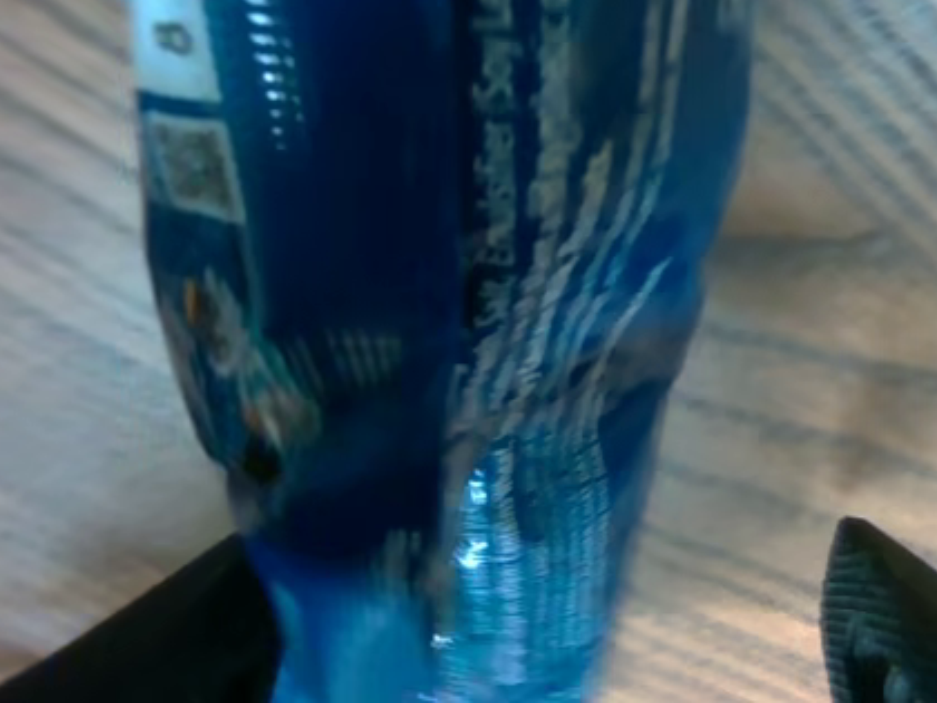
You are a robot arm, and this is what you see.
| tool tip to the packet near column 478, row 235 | 56mm. |
